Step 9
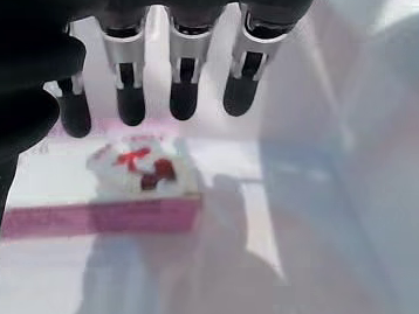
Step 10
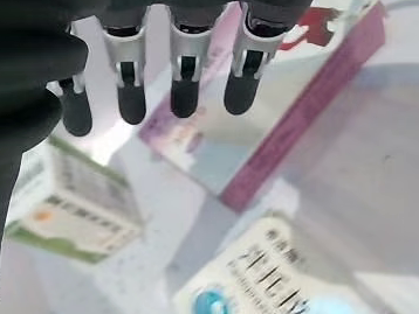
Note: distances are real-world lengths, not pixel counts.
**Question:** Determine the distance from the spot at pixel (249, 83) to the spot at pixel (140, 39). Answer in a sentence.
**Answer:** The 3D distance between the spot at pixel (249, 83) and the spot at pixel (140, 39) comes to 0.038 metres.

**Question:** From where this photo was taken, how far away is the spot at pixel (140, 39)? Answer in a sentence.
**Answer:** Seen from the camera, the spot at pixel (140, 39) lies at a depth of 0.112 metres.

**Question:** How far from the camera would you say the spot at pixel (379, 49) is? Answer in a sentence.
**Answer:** From where the picture was taken, the spot at pixel (379, 49) is about 0.205 metres away.

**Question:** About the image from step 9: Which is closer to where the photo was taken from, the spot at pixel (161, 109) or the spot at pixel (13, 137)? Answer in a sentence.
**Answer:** Between the spot at pixel (161, 109) and the spot at pixel (13, 137), the one closer to the camera is the spot at pixel (13, 137).

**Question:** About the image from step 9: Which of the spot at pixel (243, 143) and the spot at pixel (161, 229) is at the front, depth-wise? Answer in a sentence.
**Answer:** Between the spot at pixel (161, 229) and the spot at pixel (243, 143), the nearer to the camera turns out to be the spot at pixel (161, 229).

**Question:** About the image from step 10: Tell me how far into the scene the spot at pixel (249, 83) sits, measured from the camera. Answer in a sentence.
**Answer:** The spot at pixel (249, 83) lies at roughly 0.123 metres from the camera.

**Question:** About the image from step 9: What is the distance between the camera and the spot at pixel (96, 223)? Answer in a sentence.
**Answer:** The spot at pixel (96, 223) lies at roughly 0.192 metres from the camera.

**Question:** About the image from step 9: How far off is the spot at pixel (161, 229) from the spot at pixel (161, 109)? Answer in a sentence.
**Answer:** The real-world distance between the spot at pixel (161, 109) and the spot at pixel (161, 229) is approximately 0.091 metres.

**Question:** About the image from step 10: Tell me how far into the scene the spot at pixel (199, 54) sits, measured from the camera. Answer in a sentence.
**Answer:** The spot at pixel (199, 54) has a depth from the camera of 0.116 metres.

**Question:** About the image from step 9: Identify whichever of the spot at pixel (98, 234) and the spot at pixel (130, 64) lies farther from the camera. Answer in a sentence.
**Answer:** Looking at the spot at pixel (98, 234) and the spot at pixel (130, 64), the one further back is the spot at pixel (98, 234).

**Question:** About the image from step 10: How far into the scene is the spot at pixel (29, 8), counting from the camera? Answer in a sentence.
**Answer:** The range from the camera to the spot at pixel (29, 8) is 0.050 metres.

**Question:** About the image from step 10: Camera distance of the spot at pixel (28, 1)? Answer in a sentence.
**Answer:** Along the camera's viewing axis, the spot at pixel (28, 1) is 0.050 metres out.

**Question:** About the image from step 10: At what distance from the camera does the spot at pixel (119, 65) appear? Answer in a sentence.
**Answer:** From where the picture was taken, the spot at pixel (119, 65) is about 0.117 metres away.

